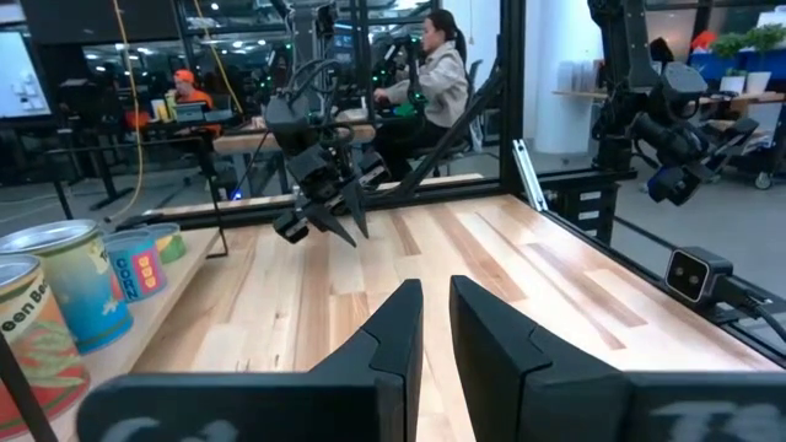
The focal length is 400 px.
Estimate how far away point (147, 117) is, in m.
2.93
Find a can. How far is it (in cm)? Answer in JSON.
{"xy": [64, 243], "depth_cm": 30.6}
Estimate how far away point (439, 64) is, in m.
2.20
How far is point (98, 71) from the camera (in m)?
2.82
